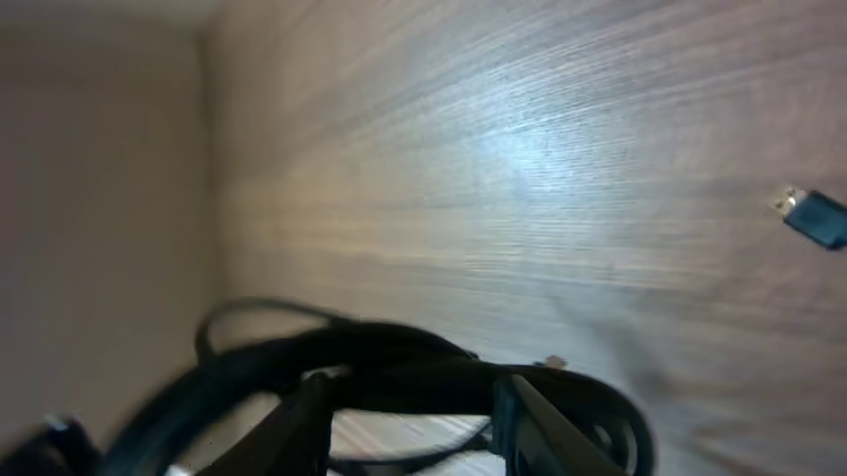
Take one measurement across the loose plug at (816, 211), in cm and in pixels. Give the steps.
Physical size ≈ 1.9 cm
Edge pixels: (804, 234), (825, 195)
Size in the image = √((825 - 804)² + (234 - 195)²) = 44 px
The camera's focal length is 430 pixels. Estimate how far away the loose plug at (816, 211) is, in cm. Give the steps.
Distance from the camera = focal length × physical size / size in the image = 430 × 1.9 / 44 = 18.6 cm
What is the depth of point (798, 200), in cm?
19.4
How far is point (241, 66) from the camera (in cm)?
63.8
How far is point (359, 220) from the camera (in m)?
0.450
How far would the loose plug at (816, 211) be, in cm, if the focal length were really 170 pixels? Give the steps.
Distance from the camera = focal length × physical size / size in the image = 170 × 1.9 / 44 = 7.3 cm
